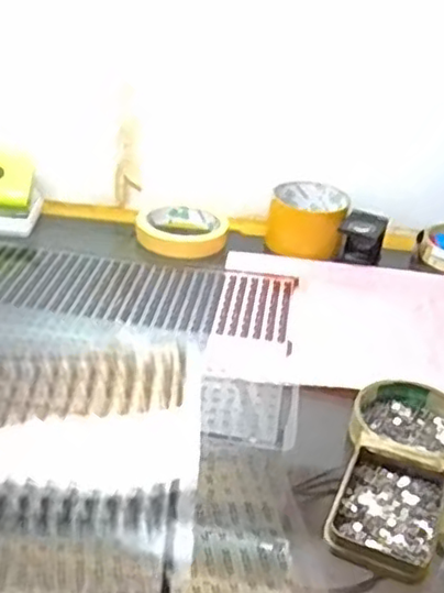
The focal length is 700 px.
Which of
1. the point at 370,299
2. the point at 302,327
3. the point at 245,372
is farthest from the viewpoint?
the point at 370,299

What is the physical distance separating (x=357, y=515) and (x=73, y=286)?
0.325 metres

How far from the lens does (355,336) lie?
1.940 ft

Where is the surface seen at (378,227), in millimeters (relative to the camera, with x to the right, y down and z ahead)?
(150, -66, 693)

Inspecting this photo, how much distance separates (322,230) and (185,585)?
0.421 metres

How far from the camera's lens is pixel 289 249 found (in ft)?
2.348

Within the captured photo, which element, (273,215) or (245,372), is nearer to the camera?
(245,372)

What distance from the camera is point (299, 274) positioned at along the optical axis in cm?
67.5

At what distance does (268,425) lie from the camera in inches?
19.11

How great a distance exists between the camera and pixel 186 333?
57.8 cm

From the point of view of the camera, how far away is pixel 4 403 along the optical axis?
1.730 feet

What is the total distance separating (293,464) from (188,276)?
0.247 meters

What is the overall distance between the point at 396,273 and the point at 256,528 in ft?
1.205

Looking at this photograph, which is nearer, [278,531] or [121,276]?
[278,531]

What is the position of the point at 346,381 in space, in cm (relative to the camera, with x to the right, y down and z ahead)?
(9.5, 6.5, 53.9)

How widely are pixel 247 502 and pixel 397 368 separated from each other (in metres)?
0.197

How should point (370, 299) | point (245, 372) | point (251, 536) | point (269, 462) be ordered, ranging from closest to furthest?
point (251, 536)
point (269, 462)
point (245, 372)
point (370, 299)

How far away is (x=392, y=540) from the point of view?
0.403 m

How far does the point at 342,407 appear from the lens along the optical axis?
51.3 cm

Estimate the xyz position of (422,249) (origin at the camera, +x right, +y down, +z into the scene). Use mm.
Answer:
(203, -47, 732)

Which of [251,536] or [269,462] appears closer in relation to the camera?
[251,536]

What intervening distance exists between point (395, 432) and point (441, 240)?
0.309 meters

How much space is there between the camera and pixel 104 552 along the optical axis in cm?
37.7
